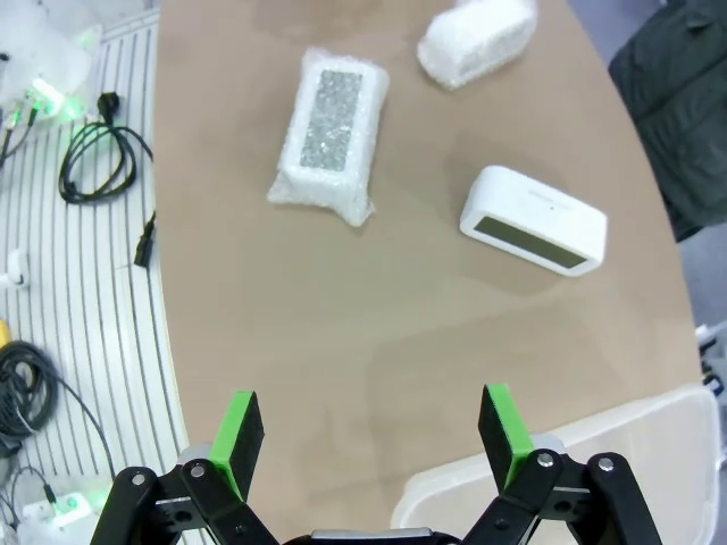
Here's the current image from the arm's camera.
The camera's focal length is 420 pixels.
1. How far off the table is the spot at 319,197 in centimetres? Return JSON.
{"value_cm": 3}
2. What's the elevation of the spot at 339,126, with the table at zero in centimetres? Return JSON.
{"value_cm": 6}
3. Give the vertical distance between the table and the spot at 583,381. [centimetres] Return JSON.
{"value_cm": 0}
